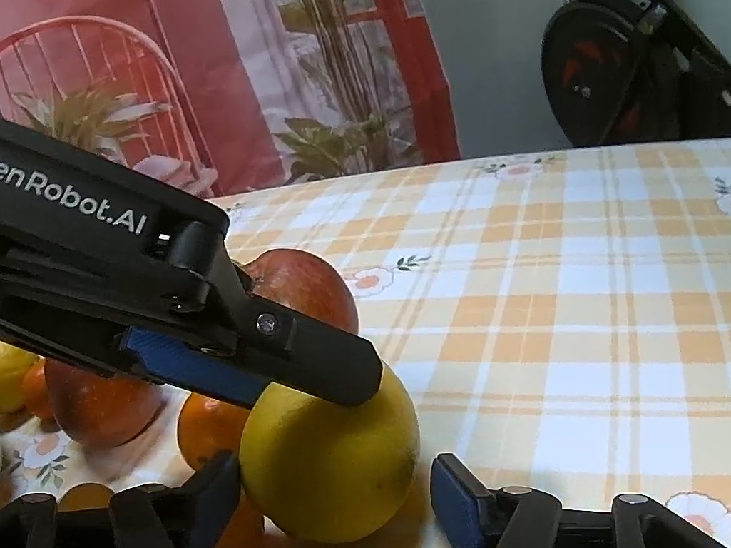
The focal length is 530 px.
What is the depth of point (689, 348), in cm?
18.1
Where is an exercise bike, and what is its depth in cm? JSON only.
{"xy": [629, 66], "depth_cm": 92.7}
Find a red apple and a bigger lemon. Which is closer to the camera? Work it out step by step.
Red apple: pixel (296, 278), depth ~ 21.6 cm
Bigger lemon: pixel (327, 472), depth ~ 12.8 cm
Depths: 12.8 < 21.6
Closer to the camera: bigger lemon
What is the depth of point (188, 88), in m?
0.751
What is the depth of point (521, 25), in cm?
124.1
